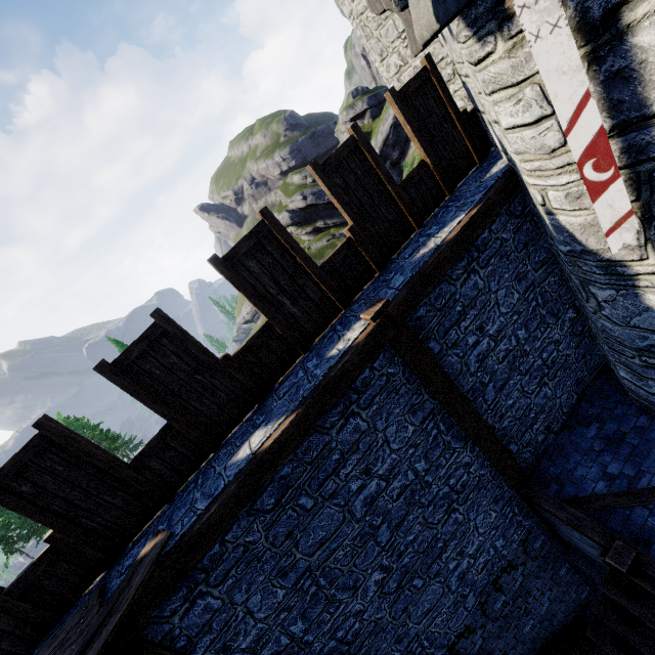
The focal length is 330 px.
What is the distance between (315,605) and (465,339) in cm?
473

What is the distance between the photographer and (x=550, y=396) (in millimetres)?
6566

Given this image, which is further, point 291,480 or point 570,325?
point 570,325

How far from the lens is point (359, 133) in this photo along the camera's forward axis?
205 inches

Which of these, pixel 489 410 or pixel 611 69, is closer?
pixel 611 69

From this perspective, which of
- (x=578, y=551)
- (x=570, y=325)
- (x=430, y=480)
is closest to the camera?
(x=430, y=480)

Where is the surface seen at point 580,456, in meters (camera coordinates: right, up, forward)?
(4.83, -2.47, 6.25)

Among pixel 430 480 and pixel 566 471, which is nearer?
pixel 430 480

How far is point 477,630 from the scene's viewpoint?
6668 millimetres

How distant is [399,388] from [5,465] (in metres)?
5.19

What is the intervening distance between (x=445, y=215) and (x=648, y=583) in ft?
20.2

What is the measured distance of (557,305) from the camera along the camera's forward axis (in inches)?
247

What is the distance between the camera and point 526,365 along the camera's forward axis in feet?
20.2

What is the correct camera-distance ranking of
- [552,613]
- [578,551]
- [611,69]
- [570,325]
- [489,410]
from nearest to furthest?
[611,69] < [489,410] < [570,325] < [578,551] < [552,613]

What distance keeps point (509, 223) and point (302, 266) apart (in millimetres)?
3530

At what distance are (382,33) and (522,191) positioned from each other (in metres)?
6.18

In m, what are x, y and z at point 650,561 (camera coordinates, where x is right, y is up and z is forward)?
(4.66, -3.38, 4.73)

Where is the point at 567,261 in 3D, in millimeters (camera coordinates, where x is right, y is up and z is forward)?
(3621, 996, 4941)

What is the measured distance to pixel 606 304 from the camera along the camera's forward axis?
15.9 feet

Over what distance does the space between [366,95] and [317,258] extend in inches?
1030

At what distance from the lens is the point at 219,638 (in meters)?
4.39

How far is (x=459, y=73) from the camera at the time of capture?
211 inches

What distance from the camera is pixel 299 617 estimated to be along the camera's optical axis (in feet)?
16.0
